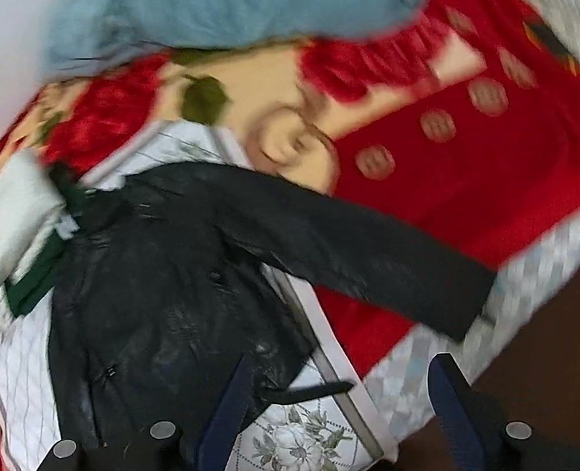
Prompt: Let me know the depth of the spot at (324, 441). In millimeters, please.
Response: 397 millimeters, roughly.

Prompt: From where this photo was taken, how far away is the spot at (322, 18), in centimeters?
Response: Roughly 64.2 centimeters from the viewpoint.

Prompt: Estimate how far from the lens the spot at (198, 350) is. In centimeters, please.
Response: 47.2 centimeters or so.

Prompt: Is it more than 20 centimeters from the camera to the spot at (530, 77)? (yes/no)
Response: Yes.

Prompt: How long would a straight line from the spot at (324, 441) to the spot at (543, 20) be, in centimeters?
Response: Around 97.8 centimeters.

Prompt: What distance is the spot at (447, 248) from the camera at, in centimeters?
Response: I'd estimate 42.4 centimeters.

